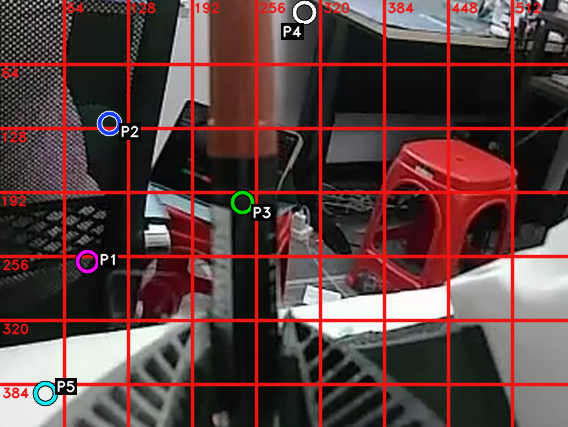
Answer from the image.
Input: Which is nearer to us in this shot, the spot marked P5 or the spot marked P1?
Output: spot marked P5
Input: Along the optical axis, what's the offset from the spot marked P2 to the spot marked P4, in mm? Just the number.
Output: 1814
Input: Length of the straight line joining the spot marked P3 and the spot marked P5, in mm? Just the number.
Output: 374
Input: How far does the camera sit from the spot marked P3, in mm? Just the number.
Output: 116
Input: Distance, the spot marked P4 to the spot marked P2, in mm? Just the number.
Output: 1926
